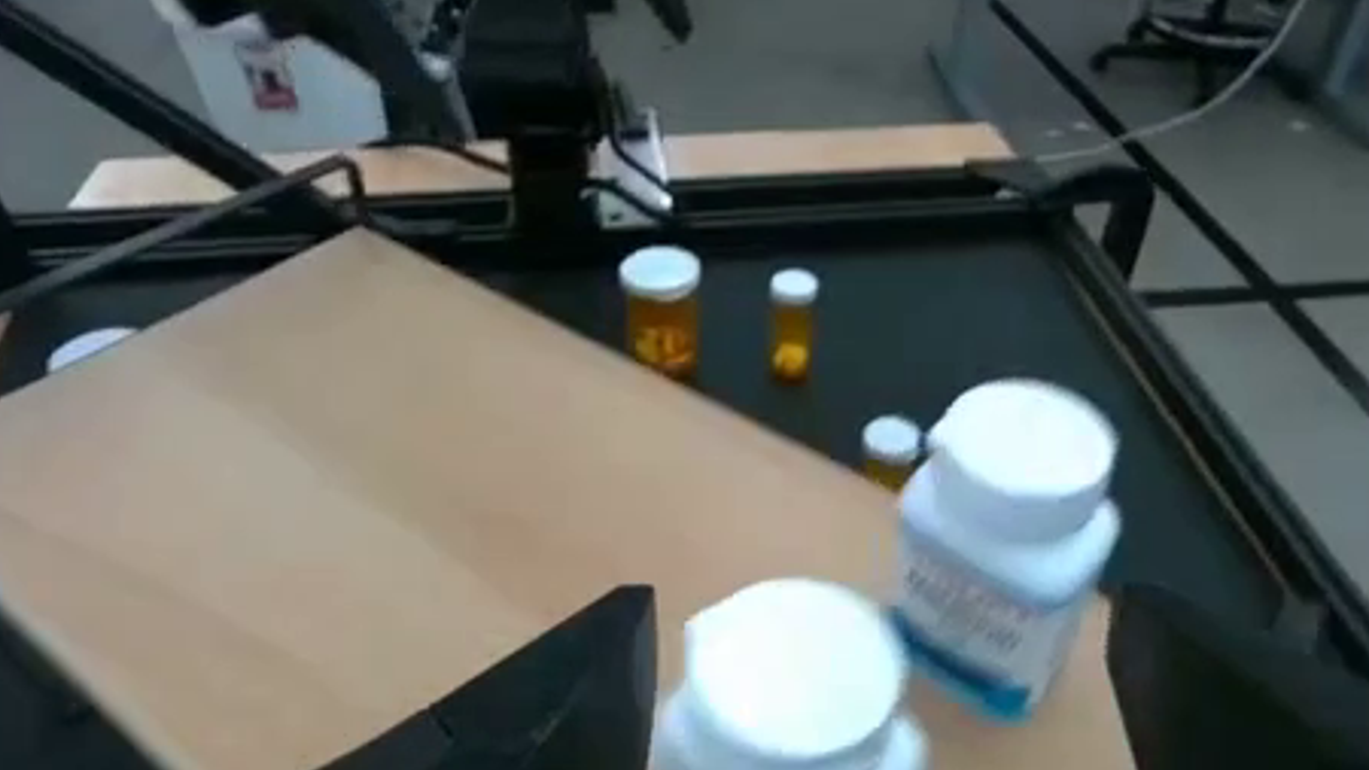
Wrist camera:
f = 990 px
### If this picture were rotated 180 degrees, would the white cap near (655, 269) end up to the left or right of the white bottle near (1008, 509)? Answer in JSON.
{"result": "right"}

### Which direction would be a mistaken instruction for sliding from the white bottle near (1008, 509) over to the white cap near (655, 269) in this image, right or left? Answer in JSON.
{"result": "right"}

